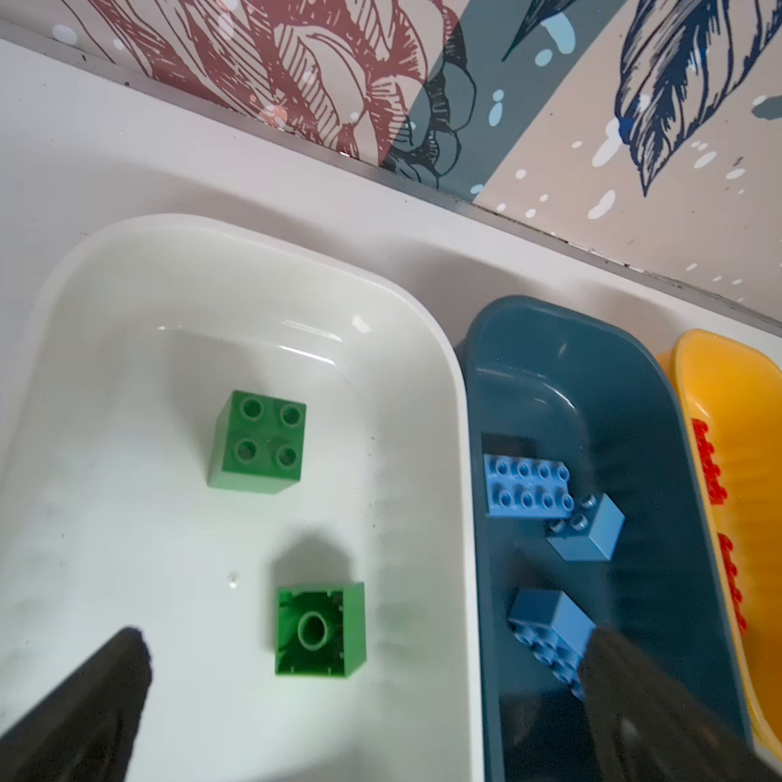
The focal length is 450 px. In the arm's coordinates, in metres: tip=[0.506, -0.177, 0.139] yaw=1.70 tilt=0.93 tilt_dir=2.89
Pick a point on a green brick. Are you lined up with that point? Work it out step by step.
Green brick: pixel (318, 611)
Spot straight below the gripper: (234, 615)
Offset right in the image ≈ 0.030 m
Offset up in the image ≈ 0.001 m
Image right, in the arm's axes = (cos(yaw), sin(yaw)) = (cos(1.70), sin(1.70)) = (-0.129, 0.992)
Image up, in the arm's axes = (-sin(yaw), cos(yaw)) = (-0.992, -0.129)
Move = offset right × image right + offset up × image up = 0.030 × (-0.129, 0.992) + 0.001 × (-0.992, -0.129) = (-0.005, 0.030) m
Goal = tip + move = (0.506, -0.177) + (-0.005, 0.030) = (0.501, -0.147) m
Distance to move = √((-0.005)² + 0.030²) = 0.030 m
Lined up (within 0.02 m)? 0.030 ≥ 0.02, so no
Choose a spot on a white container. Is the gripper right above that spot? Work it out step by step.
White container: pixel (185, 309)
Spot straight below the gripper: (234, 615)
Offset right in the image ≈ -0.038 m
Offset up in the image ≈ 0.121 m
Image right, in the arm's axes = (cos(yaw), sin(yaw)) = (cos(1.70), sin(1.70)) = (-0.129, 0.992)
Image up, in the arm's axes = (-sin(yaw), cos(yaw)) = (-0.992, -0.129)
Move = offset right × image right + offset up × image up = -0.038 × (-0.129, 0.992) + 0.121 × (-0.992, -0.129) = (-0.115, -0.053) m
Goal = tip + move = (0.506, -0.177) + (-0.115, -0.053) = (0.391, -0.230) m
Distance to move = √((-0.115)² + (-0.053)²) = 0.127 m
Lined up (within 0.02 m)? 0.127 ≥ 0.02, so no
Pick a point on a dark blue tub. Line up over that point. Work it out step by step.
Dark blue tub: pixel (571, 395)
Spot straight below the gripper: (234, 615)
Offset right in the image ≈ 0.218 m
Offset up in the image ≈ 0.124 m
Image right, in the arm's axes = (cos(yaw), sin(yaw)) = (cos(1.70), sin(1.70)) = (-0.129, 0.992)
Image up, in the arm's axes = (-sin(yaw), cos(yaw)) = (-0.992, -0.129)
Move = offset right × image right + offset up × image up = 0.218 × (-0.129, 0.992) + 0.124 × (-0.992, -0.129) = (-0.151, 0.200) m
Goal = tip + move = (0.506, -0.177) + (-0.151, 0.200) = (0.355, 0.023) m
Distance to move = √((-0.151)² + 0.200²) = 0.251 m
Lined up before moving (within 0.02 m)? 0.251 ≥ 0.02, so no
